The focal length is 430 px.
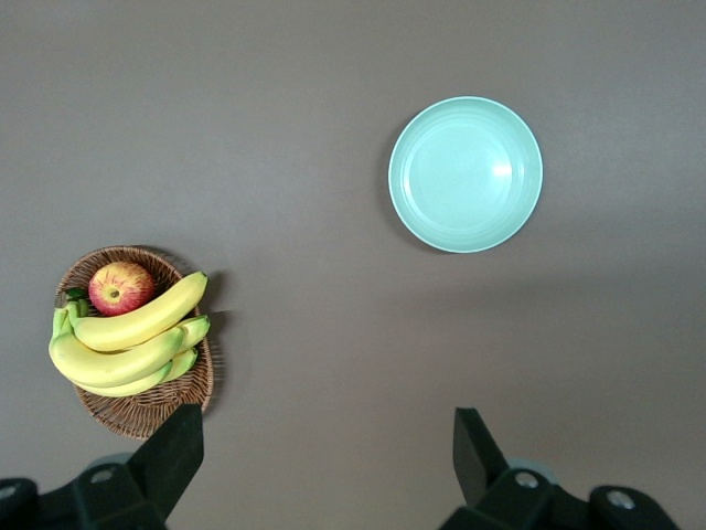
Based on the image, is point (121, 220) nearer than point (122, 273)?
No

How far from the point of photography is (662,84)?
0.553 metres

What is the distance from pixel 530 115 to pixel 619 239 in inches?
8.20

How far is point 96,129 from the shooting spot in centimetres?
57.6

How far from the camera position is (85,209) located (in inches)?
23.28

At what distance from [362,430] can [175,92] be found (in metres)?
0.537

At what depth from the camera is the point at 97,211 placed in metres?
0.591

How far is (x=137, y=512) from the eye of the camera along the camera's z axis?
84 mm

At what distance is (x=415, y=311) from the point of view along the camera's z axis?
0.600 metres

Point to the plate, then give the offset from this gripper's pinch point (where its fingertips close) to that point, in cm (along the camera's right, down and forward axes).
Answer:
[466,173], offset (15.6, -19.0, 40.5)

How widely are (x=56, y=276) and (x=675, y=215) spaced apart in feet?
2.838

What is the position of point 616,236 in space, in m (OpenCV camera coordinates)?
(0.354, -0.045, 0.579)

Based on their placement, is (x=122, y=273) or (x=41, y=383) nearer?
(x=122, y=273)

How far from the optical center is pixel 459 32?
55.0cm

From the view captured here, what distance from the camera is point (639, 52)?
0.549 meters

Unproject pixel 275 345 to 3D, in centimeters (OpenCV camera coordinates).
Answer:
(-11.6, 10.8, 61.2)

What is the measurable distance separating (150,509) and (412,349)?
539 mm
